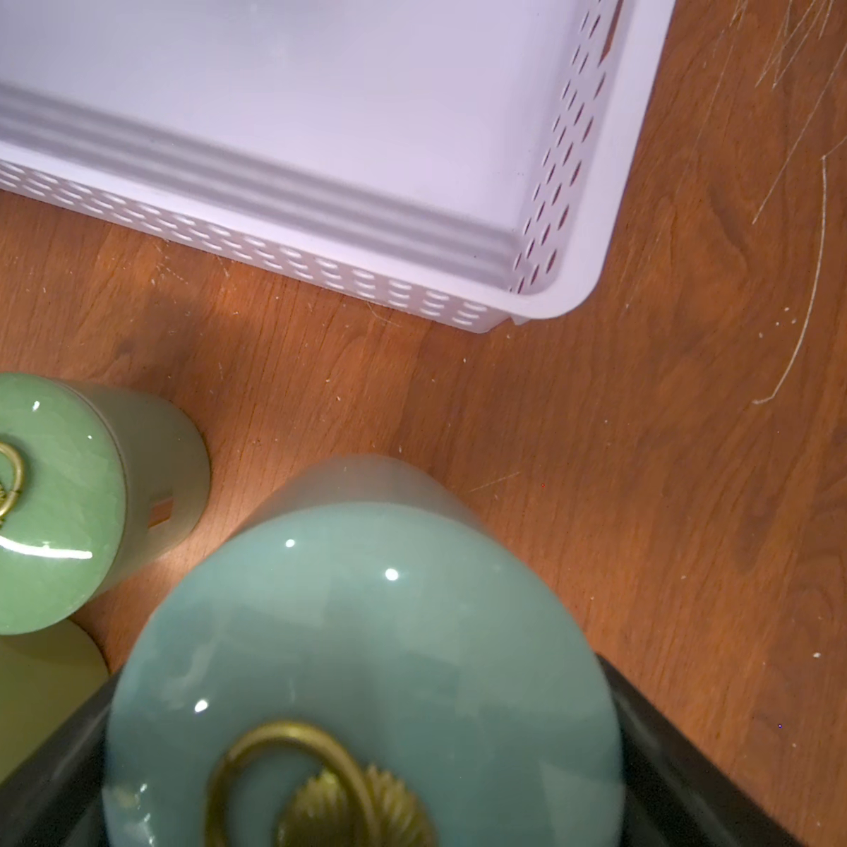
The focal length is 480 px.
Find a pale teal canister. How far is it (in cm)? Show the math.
Position in the image: (361, 637)
Opposite edges: (133, 651), (592, 651)
Apparent size = 592 - 133 = 459 px
Physical size: about 6.8 cm
Depth = focal length * physical size / apparent size = 480 * 6.8 / 459 = 7.1 cm
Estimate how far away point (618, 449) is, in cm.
22.3
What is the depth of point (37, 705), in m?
0.187
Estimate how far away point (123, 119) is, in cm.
23.3
